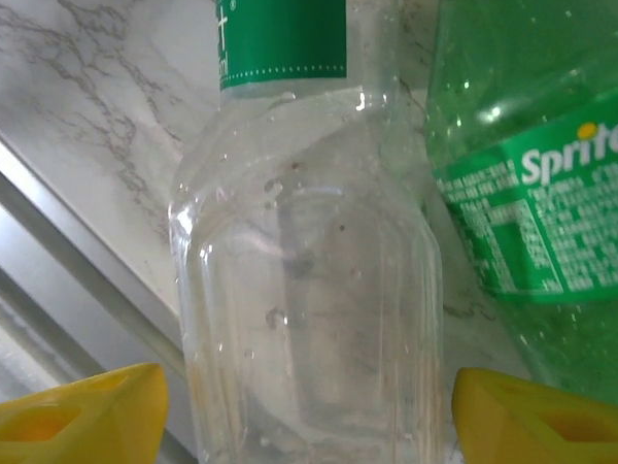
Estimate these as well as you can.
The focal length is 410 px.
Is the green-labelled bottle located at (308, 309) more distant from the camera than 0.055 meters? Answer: yes
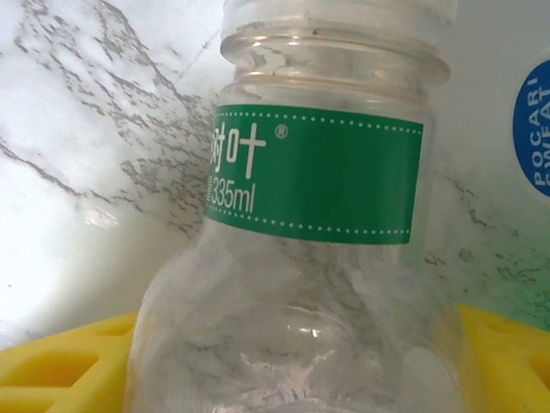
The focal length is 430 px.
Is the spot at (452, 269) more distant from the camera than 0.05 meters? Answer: yes
